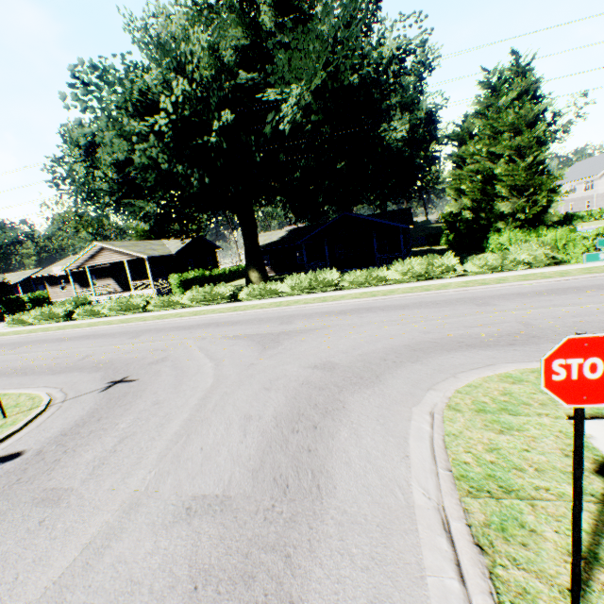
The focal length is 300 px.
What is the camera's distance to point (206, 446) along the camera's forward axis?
543 cm

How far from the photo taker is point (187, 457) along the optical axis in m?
5.22

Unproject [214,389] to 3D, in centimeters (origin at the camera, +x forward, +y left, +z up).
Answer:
(774, 224, -224)

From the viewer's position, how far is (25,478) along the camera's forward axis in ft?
17.5

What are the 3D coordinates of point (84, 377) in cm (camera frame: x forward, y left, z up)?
(1026, 739, -255)

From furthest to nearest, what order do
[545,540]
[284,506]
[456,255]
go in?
[456,255]
[284,506]
[545,540]

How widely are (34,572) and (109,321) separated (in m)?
20.5

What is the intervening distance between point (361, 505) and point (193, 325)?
13980mm

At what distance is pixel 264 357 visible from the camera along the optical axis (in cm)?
953

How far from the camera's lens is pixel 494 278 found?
15.7 metres

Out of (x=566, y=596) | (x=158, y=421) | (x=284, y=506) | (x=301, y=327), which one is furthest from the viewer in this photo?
(x=301, y=327)

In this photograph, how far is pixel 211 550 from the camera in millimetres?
3486

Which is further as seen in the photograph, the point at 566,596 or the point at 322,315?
the point at 322,315

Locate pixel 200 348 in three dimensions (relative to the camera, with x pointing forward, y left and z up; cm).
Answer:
(1150, 386, -178)

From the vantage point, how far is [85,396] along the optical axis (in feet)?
28.0

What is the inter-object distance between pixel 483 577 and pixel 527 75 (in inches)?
2218

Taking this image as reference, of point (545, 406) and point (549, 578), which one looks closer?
point (549, 578)

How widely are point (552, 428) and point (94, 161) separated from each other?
26.3 m

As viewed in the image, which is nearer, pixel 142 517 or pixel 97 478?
pixel 142 517

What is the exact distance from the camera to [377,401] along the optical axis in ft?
19.8

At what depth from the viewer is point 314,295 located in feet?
61.8

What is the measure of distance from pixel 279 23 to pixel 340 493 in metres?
24.6

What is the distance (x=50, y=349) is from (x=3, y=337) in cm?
1030
